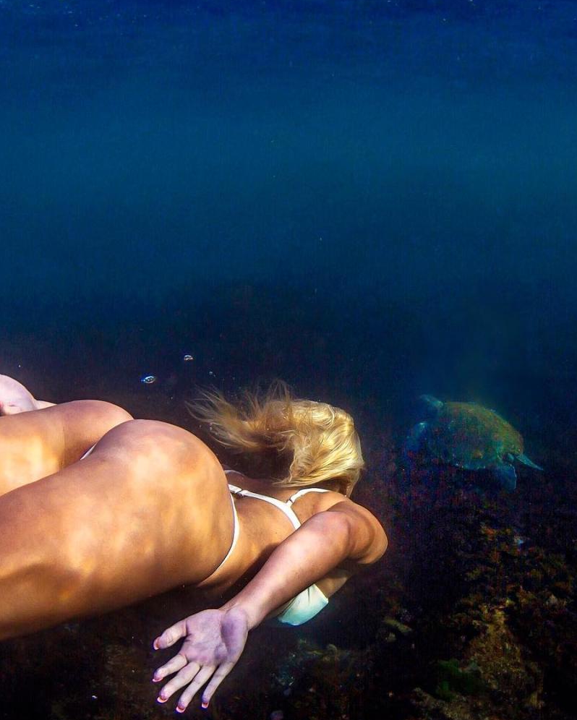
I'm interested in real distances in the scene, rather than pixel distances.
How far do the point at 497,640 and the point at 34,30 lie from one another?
27.9 m

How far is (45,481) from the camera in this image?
2.52m

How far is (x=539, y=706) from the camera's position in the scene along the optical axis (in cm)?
392

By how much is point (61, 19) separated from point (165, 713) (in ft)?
84.3

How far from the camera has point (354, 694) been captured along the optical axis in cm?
399

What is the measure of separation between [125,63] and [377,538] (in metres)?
33.9

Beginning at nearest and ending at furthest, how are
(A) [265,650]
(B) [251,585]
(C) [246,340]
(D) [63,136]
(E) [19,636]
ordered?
(E) [19,636], (B) [251,585], (A) [265,650], (C) [246,340], (D) [63,136]

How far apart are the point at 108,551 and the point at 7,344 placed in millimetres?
14654

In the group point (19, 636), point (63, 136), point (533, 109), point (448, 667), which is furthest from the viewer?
point (63, 136)

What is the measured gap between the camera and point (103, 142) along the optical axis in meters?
75.5

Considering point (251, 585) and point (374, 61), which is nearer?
point (251, 585)

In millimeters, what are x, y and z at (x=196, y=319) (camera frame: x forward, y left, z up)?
(16556, 2799, 1245)

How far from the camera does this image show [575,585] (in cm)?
526

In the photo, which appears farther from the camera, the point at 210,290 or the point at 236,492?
the point at 210,290

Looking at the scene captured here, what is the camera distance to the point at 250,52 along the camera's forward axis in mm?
28774

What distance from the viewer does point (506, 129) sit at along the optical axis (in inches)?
2598

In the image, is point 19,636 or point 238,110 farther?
point 238,110

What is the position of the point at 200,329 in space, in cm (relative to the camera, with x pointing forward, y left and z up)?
(1553, 250, 88)

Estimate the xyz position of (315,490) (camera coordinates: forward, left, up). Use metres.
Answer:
(4.19, -0.21, -0.99)

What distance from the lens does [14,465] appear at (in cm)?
311

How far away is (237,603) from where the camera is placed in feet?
9.44

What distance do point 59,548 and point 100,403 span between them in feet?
4.36

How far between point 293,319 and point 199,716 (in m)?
13.0
